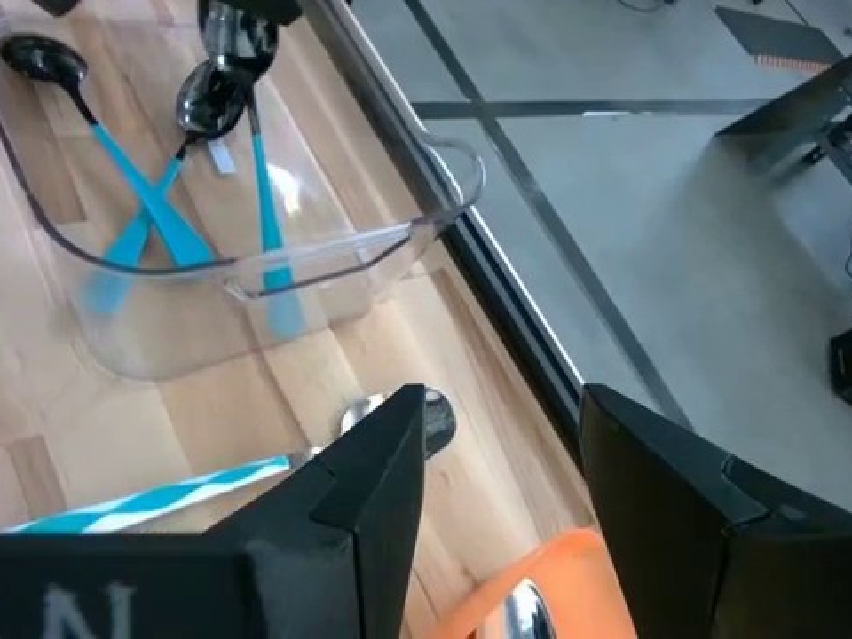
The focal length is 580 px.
Suppose someone pokes the light-blue handle seen at column 107, row 295 so it slides right in the picture; does it go toward the centre or away from the centre of the frame?
Answer: toward the centre
Does a tool sliding straight from the light-blue handle seen at column 107, row 295 to the teal handle seen at column 284, row 311 move toward the image's left edge?
Answer: no
Suppose the robot spins its wrist half a turn around the camera's viewing axis. Would the teal handle seen at column 284, row 311 then appear left or right of the spoon seen at column 41, row 59?
Answer: left
To protect a centred gripper from the spoon seen at column 41, row 59, on which side should a bumper pad go, right or left?
Answer: left
